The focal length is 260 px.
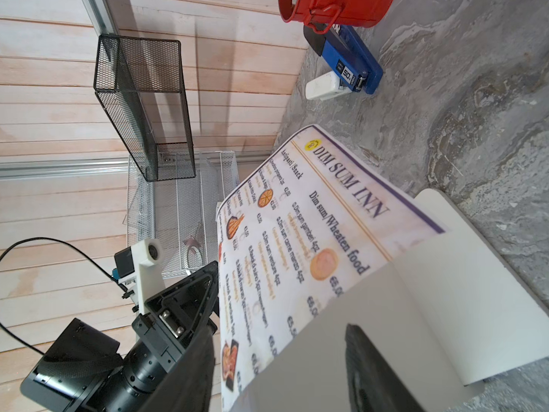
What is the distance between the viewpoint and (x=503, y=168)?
195 millimetres

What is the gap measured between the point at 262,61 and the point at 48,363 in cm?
59.6

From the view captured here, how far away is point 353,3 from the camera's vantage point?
0.28 metres

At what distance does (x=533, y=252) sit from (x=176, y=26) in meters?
0.61

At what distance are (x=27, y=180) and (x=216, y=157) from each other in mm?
589

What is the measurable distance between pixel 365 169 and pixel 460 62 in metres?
0.18

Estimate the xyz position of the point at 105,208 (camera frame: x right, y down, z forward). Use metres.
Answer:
(-0.541, 0.006, 0.833)

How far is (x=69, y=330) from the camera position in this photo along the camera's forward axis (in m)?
0.29

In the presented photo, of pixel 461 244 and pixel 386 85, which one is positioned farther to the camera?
pixel 386 85

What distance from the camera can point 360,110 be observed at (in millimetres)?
370

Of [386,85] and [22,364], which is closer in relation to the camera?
[386,85]

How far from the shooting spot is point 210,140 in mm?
837

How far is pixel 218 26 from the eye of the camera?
0.50m

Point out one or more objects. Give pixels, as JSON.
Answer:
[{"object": "blue-bordered Dim Sum Inn menu", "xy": [307, 228]}]

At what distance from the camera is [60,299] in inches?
29.23

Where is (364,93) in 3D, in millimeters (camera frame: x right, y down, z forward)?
(129, -150, 357)

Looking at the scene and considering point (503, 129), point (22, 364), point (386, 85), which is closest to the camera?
point (503, 129)

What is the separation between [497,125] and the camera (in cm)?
19.6
